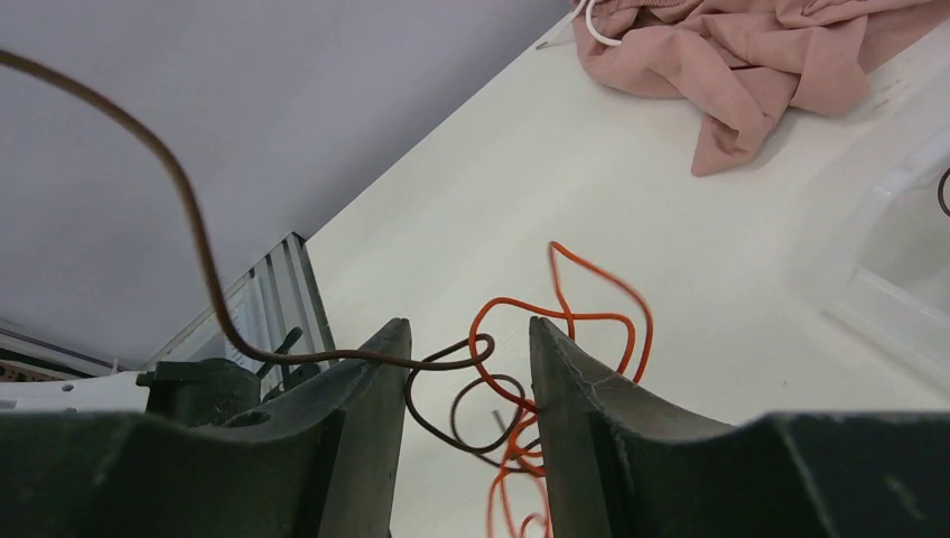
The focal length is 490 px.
Moving straight along its axis, the tool tip reaches the level of the pink cloth near 753,56 after 25.6 cm.
The side-to-side move that centers the gripper on the pink cloth near 753,56 is 20.3 cm to the right.
